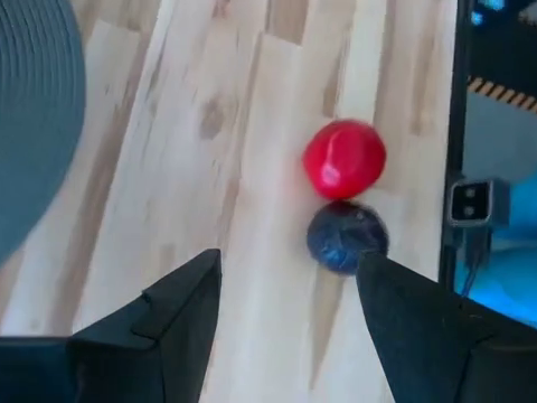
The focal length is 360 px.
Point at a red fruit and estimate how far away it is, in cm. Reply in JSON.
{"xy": [346, 152], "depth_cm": 28.3}
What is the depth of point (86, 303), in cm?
26.2
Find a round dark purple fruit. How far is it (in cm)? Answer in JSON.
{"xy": [346, 228], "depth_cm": 28.0}
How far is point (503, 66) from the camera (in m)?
1.64
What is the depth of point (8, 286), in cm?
24.8
